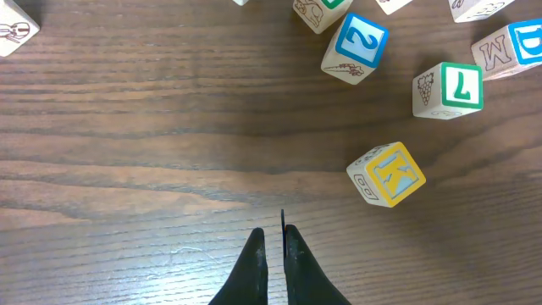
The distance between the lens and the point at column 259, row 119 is 0.191 metres.
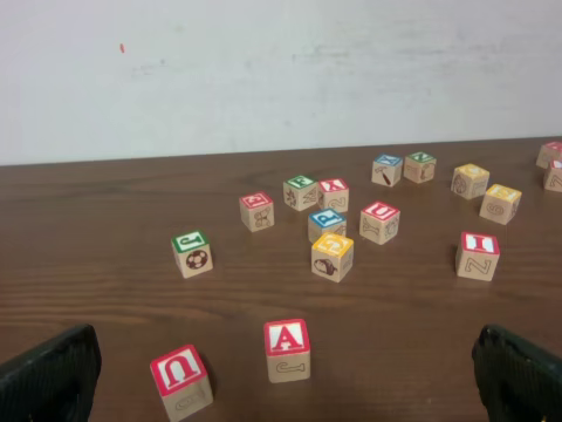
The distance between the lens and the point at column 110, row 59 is 0.547 metres.
